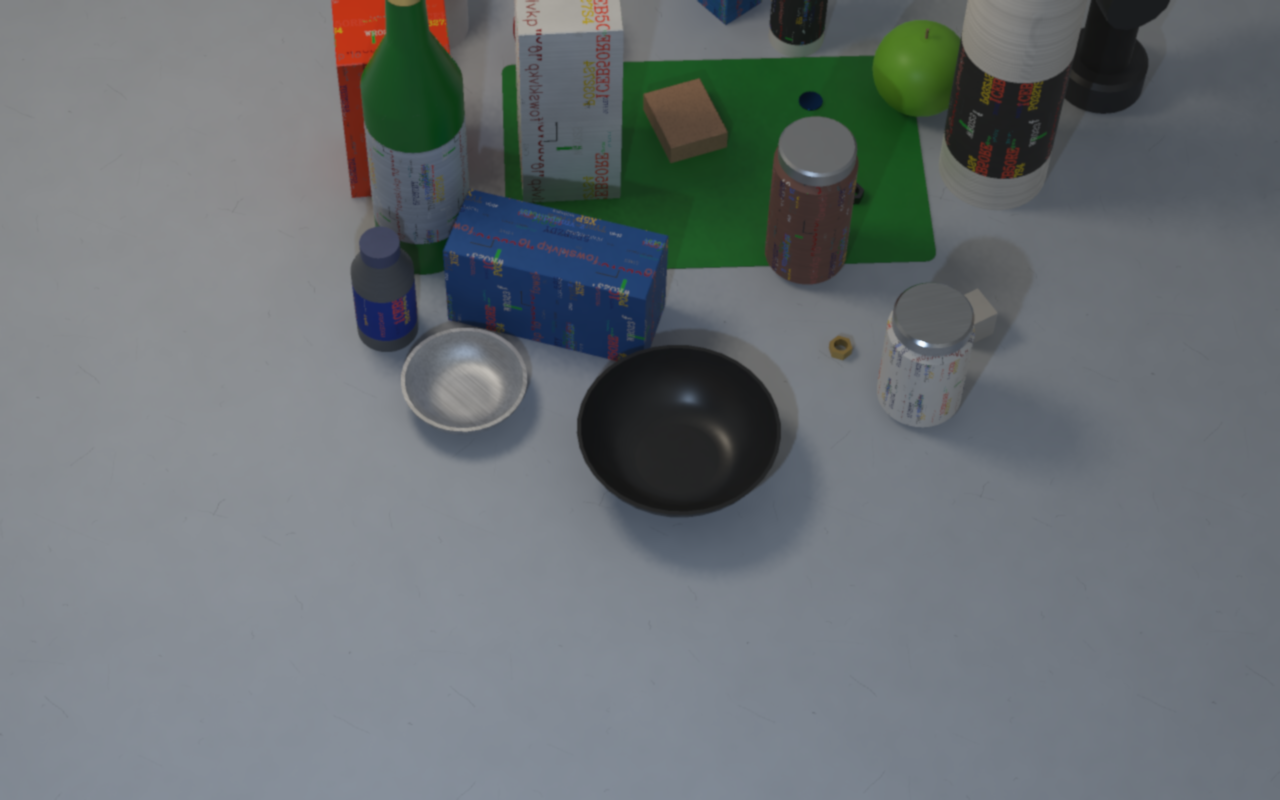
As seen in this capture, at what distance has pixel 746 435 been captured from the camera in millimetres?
1950

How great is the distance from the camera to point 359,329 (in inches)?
78.80

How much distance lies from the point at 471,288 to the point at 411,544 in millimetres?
209

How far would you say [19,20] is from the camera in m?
2.193

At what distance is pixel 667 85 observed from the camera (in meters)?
2.164

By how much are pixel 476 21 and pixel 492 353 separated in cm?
35.6

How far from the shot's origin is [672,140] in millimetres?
2104

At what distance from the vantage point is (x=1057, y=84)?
1.987m

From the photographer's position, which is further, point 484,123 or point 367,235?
point 484,123

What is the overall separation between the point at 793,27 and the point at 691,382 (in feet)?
1.187

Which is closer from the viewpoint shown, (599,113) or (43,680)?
(43,680)

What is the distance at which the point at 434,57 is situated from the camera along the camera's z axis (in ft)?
6.168

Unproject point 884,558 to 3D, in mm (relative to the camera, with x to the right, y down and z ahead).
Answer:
(180, 117, 1910)

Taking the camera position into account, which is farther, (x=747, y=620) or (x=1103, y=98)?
(x=1103, y=98)

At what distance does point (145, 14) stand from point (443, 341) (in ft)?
1.454

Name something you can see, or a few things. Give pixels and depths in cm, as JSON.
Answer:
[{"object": "bottle", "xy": [384, 292], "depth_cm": 194.4}, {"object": "coin", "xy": [810, 101], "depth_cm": 215.5}]

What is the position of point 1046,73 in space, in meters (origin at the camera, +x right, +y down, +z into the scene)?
(0.309, -0.248, 1.965)

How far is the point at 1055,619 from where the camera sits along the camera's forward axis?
1.884 meters
